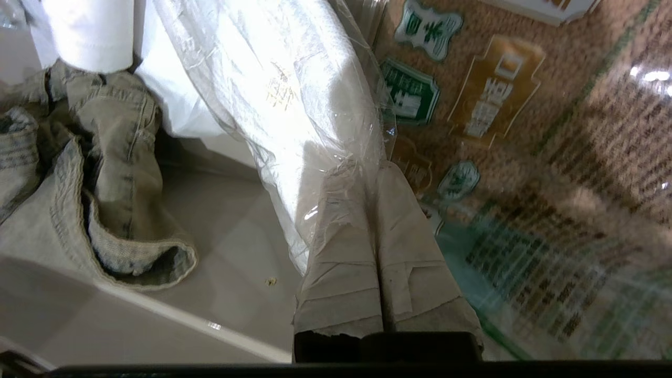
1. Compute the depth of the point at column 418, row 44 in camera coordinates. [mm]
166 mm
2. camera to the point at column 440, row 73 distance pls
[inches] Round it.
7 in
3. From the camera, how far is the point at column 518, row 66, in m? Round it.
0.15 m
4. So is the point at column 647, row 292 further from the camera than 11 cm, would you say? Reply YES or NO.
YES
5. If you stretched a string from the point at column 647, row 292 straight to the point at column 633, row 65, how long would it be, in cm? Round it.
10 cm
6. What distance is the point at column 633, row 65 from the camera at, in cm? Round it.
13 cm
